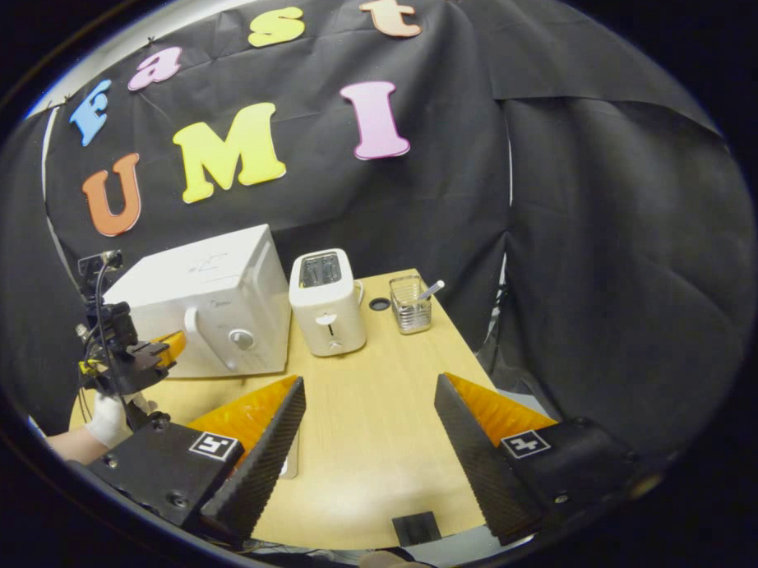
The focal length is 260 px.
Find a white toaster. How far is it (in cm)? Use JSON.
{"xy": [325, 297], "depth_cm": 44.7}
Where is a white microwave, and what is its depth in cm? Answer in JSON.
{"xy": [205, 289], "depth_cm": 35.7}
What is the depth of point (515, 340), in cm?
96.1
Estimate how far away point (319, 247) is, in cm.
83.0
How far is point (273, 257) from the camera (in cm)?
59.7
